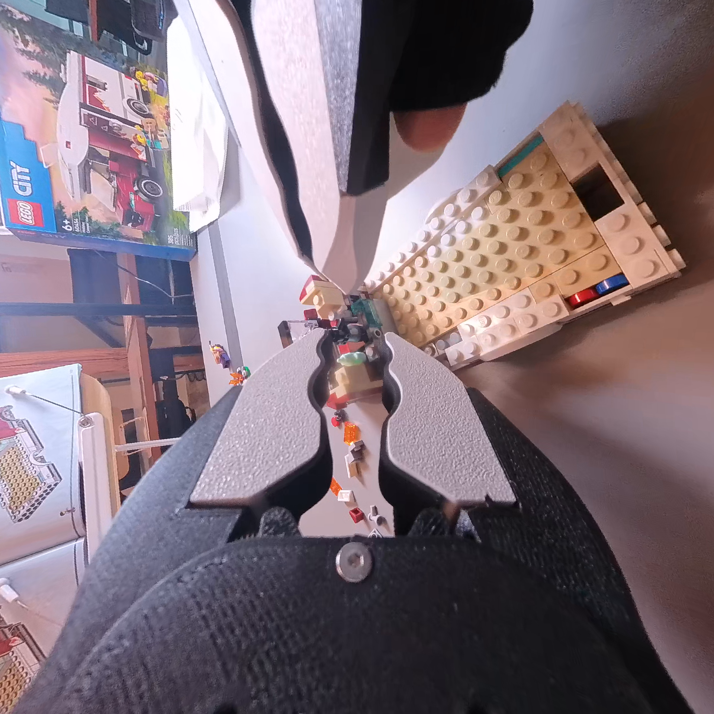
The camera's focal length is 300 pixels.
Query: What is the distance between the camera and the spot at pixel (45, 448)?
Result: 301 millimetres
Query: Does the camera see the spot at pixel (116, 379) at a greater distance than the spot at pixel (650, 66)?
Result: yes
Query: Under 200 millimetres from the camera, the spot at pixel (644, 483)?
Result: yes
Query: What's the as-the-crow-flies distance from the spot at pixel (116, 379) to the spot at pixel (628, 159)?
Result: 3180 millimetres
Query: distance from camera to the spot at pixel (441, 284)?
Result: 136 millimetres
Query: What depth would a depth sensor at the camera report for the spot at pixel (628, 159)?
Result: 101 millimetres
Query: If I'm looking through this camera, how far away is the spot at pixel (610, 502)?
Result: 112 millimetres
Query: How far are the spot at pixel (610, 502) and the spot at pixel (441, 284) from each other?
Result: 106 millimetres
